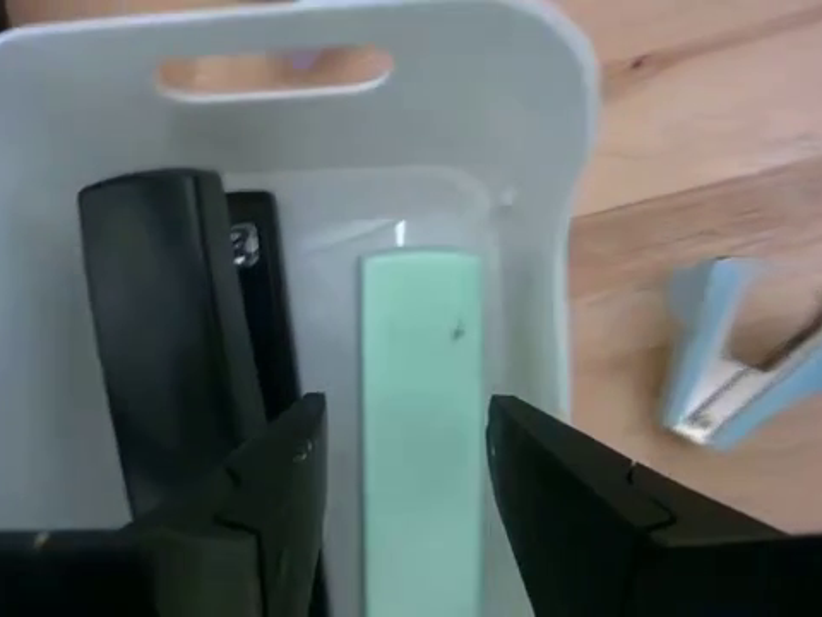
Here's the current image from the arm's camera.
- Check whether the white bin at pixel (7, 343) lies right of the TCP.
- No.
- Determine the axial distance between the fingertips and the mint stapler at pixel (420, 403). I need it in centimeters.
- The forward distance from the fingertips along the tool axis to the mint stapler at pixel (420, 403) is 2.3 centimeters.
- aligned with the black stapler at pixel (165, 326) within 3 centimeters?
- No.
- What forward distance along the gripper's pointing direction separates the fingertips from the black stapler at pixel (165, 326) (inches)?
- To be level with the black stapler at pixel (165, 326), the gripper must still advance 1.1 inches.
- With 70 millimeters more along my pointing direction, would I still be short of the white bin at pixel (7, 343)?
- No.
